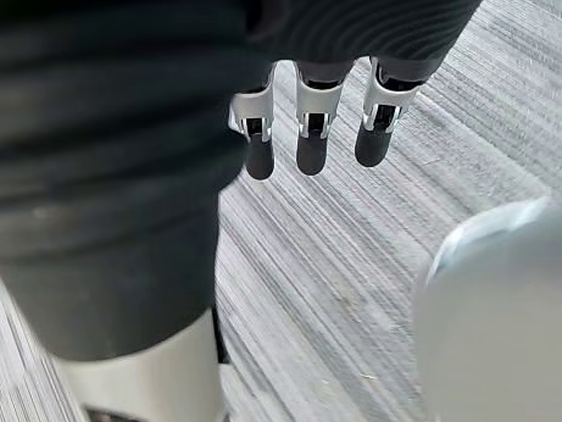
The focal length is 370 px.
Q: How far into the scene is the spot at [224, 153], counting from the camera? Use mm.
A: 65 millimetres
Q: Is the spot at [7, 322] less than 620 millimetres from the camera? Answer yes or no.
A: no
Q: Check the photo: how much farther is the spot at [294, 403] than the spot at [356, 5]? Use mm.
A: 517 millimetres
